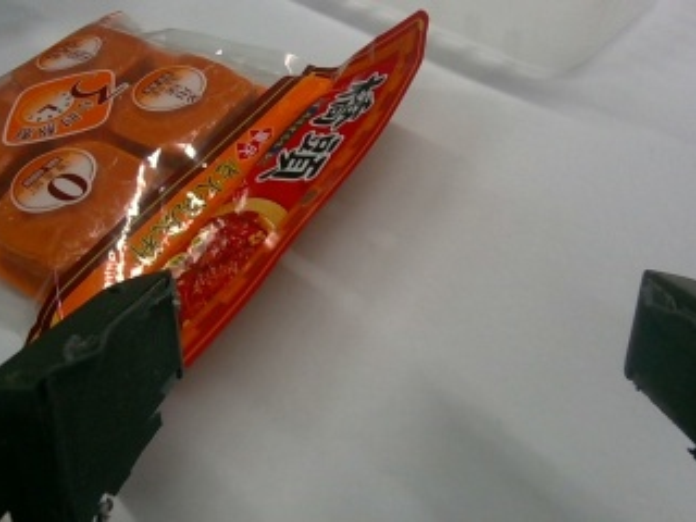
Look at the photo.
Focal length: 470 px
Work out which of the orange bag seen at <66, 140> and the red packet seen at <272, 205> is closer to the camera.

the red packet

distance the orange bag seen at <66, 140> and the point at <570, 423>
Report lengths in inches. A rough figure will do.

9 inches

From this vantage point, how far off is the point at <222, 57> in inches? A rough figure will do.

10 inches

Which is nearer to the camera, would you say: the point at <386, 327> or the point at <453, 177>?

the point at <386, 327>

dist the red packet seen at <272, 205> to the point at <196, 327> in inches? A rough figure will do.

2 inches

